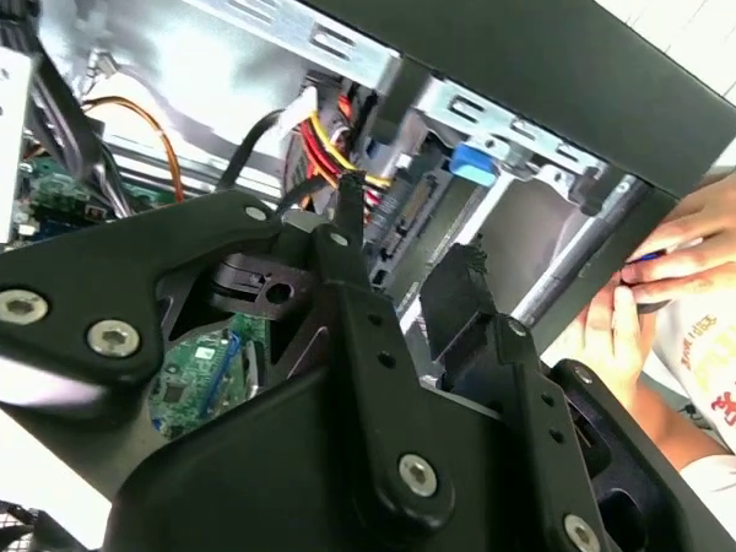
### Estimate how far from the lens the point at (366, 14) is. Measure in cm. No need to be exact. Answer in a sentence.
Measured from the camera, the point at (366, 14) is 13 cm away.

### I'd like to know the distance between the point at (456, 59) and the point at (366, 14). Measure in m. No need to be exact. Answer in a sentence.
Measured in 3D, the distance from the point at (456, 59) to the point at (366, 14) is 0.03 m.

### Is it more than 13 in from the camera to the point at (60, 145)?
No.

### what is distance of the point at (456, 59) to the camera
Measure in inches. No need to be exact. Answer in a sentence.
Relative to the camera, the point at (456, 59) sits at a depth of 5 in.

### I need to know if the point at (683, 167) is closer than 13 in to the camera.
Yes.

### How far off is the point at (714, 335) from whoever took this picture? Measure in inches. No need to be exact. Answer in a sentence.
The point at (714, 335) sits 25 in from the camera.

